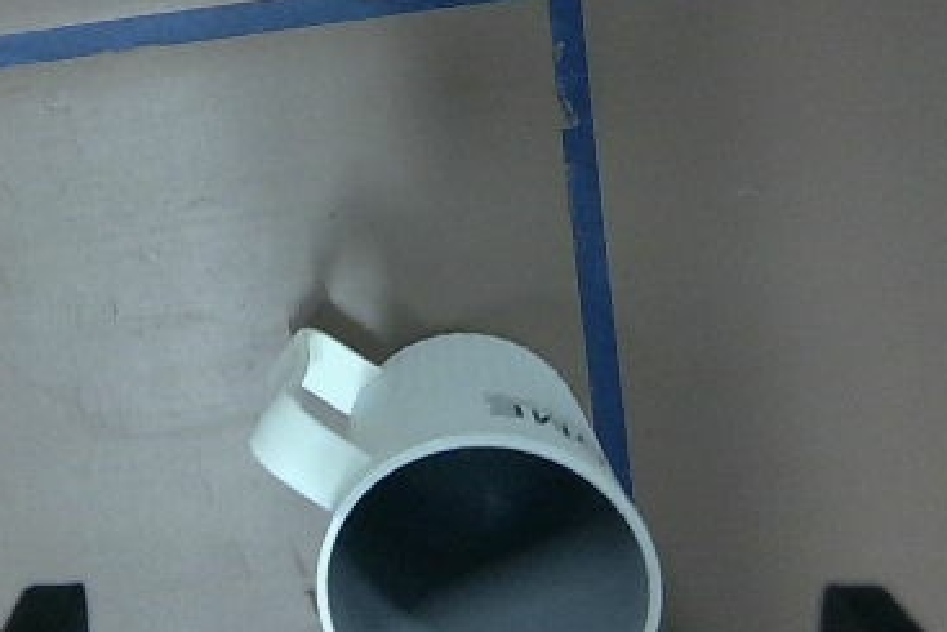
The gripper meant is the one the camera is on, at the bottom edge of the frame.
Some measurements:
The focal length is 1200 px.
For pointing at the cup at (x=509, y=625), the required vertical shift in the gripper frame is down.
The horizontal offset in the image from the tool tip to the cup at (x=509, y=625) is 3.2 centimeters to the right.
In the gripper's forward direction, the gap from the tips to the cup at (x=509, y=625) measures 17.9 centimeters.
